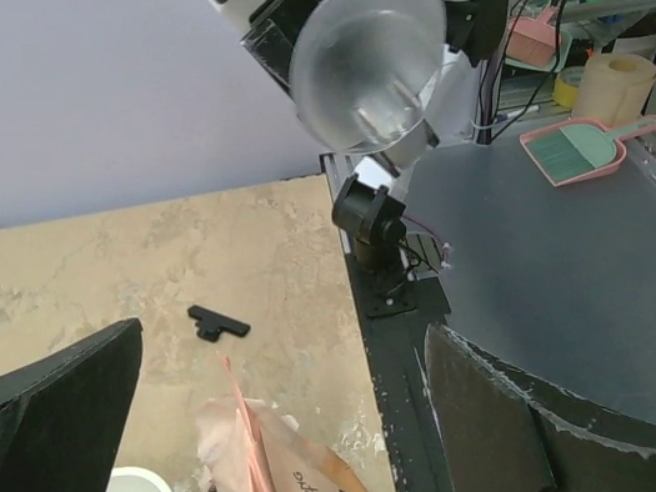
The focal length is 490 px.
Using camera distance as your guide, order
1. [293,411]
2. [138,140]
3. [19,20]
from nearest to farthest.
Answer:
1. [293,411]
2. [19,20]
3. [138,140]

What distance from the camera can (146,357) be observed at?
26.11 inches

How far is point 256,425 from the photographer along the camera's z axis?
28.8 cm

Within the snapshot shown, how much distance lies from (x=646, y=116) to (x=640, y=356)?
46.7 centimetres

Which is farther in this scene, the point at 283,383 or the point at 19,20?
the point at 19,20

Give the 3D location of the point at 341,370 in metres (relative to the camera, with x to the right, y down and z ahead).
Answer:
(0.017, 0.159, 0.622)

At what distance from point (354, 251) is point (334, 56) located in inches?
22.08

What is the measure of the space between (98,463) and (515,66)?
1.09 m

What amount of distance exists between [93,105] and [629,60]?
909 mm

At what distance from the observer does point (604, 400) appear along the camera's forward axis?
1.820 feet

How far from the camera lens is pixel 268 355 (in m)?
0.65

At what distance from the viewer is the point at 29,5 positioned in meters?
0.69

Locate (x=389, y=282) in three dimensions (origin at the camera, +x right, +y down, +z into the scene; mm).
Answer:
(86, 53, 699)

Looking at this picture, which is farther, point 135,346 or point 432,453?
point 432,453

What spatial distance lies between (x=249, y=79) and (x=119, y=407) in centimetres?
75.9

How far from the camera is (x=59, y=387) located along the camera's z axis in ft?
0.31

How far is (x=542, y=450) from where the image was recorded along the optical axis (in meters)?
0.08

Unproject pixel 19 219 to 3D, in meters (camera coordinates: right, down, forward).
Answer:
(-0.617, -0.054, 0.942)

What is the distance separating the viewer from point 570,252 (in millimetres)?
712

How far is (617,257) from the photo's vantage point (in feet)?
2.29

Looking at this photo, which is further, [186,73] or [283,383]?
[186,73]

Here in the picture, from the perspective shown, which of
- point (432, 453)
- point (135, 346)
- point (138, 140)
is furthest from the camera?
point (138, 140)

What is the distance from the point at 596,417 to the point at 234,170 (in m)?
0.89
